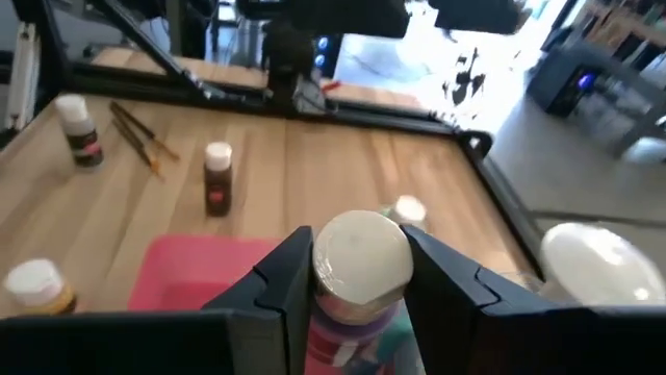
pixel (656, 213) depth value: 2.26 m
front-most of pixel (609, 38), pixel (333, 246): Pixel (333, 246)
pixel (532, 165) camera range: 2.39 m
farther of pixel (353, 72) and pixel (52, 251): Pixel (353, 72)
